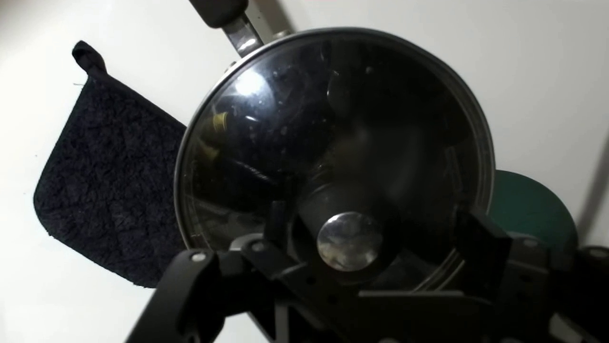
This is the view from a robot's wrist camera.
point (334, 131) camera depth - 19 centimeters
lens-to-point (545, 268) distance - 10 centimeters
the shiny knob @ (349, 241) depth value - 15 centimeters
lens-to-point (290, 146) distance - 19 centimeters
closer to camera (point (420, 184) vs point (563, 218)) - Point (420, 184)
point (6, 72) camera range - 29 centimeters
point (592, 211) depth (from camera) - 36 centimeters
